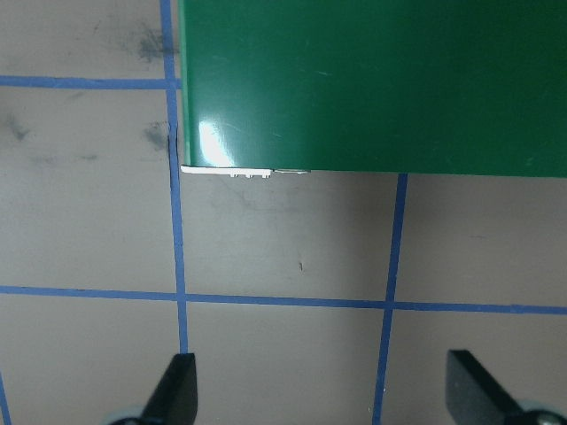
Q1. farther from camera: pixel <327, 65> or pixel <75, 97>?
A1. pixel <75, 97>

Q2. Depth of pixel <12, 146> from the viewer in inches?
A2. 17.2 in

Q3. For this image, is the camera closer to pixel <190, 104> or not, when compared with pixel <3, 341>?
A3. yes

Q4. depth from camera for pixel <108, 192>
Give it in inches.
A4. 17.6 in

